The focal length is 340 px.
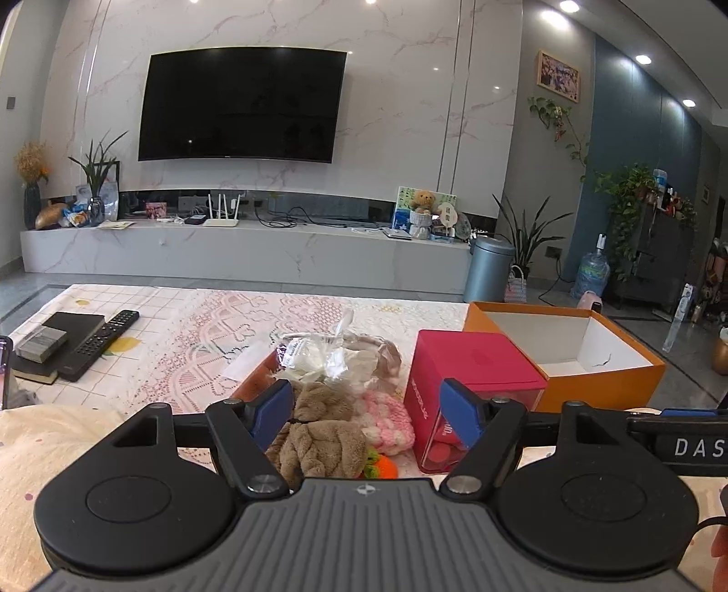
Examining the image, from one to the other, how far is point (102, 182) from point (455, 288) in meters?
2.33

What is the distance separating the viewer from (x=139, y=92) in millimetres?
1455

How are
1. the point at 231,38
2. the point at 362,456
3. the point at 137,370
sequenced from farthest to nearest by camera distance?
1. the point at 231,38
2. the point at 137,370
3. the point at 362,456

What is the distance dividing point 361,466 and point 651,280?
3221 mm

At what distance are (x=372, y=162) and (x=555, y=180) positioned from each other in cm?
135.5

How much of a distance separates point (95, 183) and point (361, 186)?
1.70 metres

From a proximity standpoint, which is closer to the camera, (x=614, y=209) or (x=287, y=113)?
(x=287, y=113)

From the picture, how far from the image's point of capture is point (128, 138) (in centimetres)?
156.4

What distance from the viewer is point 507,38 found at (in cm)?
161.1

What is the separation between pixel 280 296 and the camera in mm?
701

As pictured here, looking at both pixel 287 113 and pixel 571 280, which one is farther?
pixel 571 280

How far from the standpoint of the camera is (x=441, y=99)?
1775 mm

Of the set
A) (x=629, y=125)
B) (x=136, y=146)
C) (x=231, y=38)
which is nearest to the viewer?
(x=231, y=38)

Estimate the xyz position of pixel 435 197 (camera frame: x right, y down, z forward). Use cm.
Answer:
(44.0, -64.4, 199.3)

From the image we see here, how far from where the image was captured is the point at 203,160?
68.09 inches

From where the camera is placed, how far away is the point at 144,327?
0.51m

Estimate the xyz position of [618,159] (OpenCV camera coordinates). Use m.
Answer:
(2.103, -1.185, 2.030)

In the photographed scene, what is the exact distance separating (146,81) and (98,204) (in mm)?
809

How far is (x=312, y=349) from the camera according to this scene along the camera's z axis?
0.33 meters

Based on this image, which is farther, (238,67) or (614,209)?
(614,209)

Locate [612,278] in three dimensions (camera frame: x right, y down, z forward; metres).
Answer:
(2.072, -0.201, 2.268)

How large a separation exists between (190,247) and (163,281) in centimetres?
25.3

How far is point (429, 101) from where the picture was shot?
177.3 centimetres
